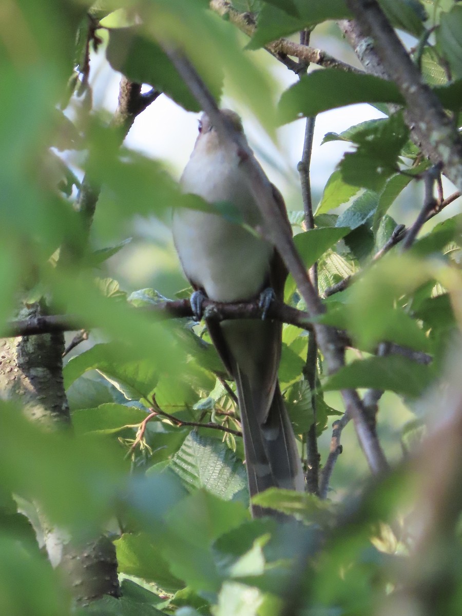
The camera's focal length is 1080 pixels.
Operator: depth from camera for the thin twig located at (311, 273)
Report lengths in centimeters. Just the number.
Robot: 74.1
